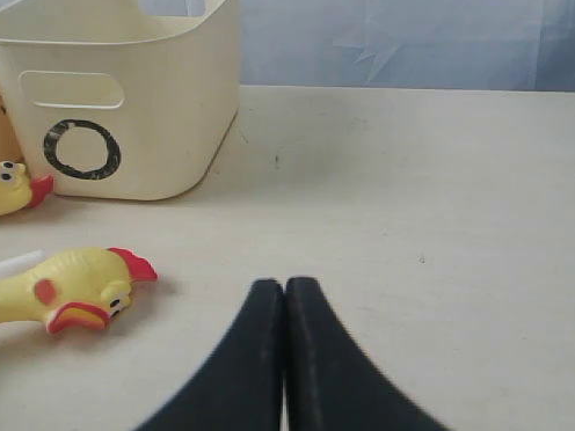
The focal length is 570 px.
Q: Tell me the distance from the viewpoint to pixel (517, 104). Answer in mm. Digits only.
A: 626
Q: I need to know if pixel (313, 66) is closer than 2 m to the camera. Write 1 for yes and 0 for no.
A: 1
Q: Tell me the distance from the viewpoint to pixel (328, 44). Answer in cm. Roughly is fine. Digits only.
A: 78
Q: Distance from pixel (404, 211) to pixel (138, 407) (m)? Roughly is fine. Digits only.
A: 0.25
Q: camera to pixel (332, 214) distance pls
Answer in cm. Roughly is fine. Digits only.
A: 47
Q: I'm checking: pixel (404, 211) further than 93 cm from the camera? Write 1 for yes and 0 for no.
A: 0
